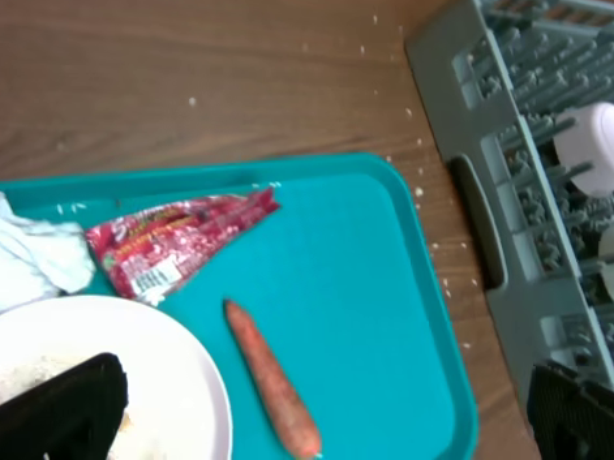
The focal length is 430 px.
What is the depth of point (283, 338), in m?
0.343
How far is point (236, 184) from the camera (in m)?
0.358
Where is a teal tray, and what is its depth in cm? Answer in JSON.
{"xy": [329, 271], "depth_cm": 38.0}
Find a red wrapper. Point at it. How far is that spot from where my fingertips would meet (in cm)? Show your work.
Where the fingertips would meet: pixel (324, 376), depth ≈ 9.5 cm
Red wrapper: pixel (154, 244), depth ≈ 30.6 cm
Forward = object depth - fingertip depth = 30.6 - 9.5 = 21.1 cm
Right of the fingertips ≈ -12.5 cm
Down from the fingertips ≈ -2.1 cm
Distance = √(forward² + right² + down²) = √(21.1² + (-12.5)² + (-2.1)²) = 24.6 cm
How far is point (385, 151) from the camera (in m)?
0.452
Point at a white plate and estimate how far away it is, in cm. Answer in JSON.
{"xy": [80, 327], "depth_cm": 26.7}
